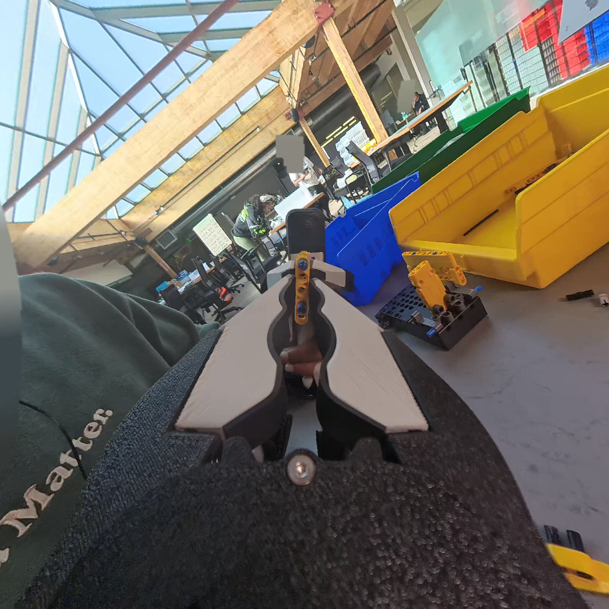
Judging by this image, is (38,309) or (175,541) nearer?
(175,541)

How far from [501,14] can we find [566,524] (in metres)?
5.706

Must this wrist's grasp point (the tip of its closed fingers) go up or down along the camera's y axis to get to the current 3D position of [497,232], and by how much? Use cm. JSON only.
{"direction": "up", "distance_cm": 8.5}

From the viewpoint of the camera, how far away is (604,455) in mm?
138

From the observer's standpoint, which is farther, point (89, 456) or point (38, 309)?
point (38, 309)

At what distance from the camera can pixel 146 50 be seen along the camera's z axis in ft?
14.478

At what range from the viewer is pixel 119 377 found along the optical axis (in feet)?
0.917

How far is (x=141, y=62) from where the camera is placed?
447.2 cm

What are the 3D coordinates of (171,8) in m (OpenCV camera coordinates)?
(-2.111, -4.692, 4.053)

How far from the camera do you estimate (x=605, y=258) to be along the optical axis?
8.98 inches

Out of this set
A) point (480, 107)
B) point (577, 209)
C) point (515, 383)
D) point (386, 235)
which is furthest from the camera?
point (480, 107)

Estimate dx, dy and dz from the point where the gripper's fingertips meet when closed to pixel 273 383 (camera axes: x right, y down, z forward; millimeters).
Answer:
(-9, 37, -79)

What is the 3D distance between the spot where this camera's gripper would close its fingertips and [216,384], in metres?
0.091

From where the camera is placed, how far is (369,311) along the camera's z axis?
40.2 cm

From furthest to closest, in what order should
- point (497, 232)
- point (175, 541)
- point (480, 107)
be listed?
1. point (480, 107)
2. point (497, 232)
3. point (175, 541)

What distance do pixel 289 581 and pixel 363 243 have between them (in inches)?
15.97

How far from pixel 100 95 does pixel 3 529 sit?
22.174 ft

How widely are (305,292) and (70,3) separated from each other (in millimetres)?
6479

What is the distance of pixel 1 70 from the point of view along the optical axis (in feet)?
11.508

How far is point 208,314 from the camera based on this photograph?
15.430ft

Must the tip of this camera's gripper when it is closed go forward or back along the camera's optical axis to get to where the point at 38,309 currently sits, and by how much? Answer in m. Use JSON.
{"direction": "forward", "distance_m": 0.122}

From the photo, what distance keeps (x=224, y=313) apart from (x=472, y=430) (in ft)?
14.577

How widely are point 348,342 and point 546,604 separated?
0.064 metres

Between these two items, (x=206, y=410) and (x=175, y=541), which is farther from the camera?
(x=206, y=410)

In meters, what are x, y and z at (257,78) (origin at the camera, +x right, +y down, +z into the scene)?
(-0.758, -3.657, 4.140)

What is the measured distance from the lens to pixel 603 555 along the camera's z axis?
0.375 ft

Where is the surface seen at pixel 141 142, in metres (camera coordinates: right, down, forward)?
(-2.713, -2.692, 4.257)
